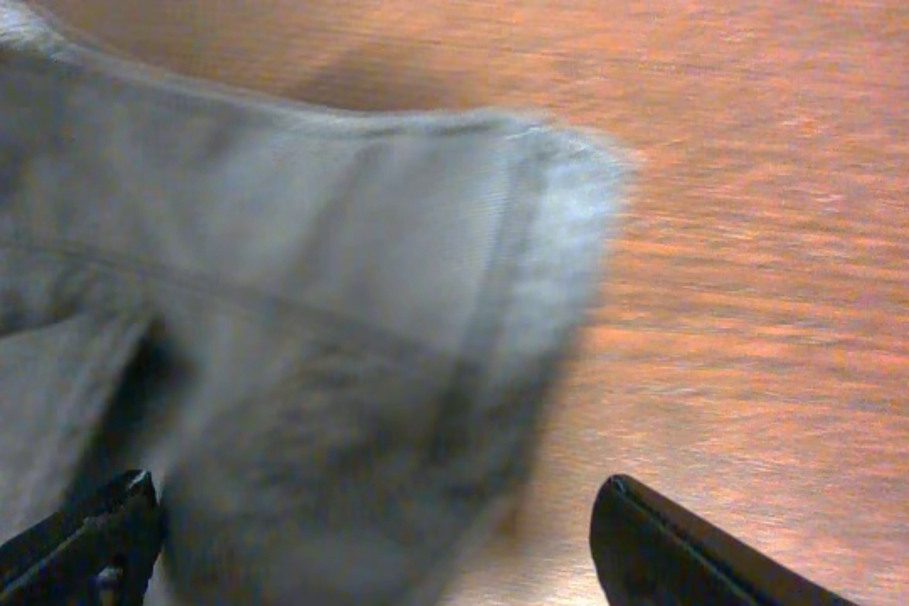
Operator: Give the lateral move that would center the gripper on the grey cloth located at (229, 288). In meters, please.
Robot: Left: 0.035 m
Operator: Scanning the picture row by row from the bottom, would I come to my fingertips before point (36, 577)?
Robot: No
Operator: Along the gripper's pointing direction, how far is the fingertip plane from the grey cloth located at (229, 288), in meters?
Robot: 0.048 m
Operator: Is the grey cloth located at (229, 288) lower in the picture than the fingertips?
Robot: No
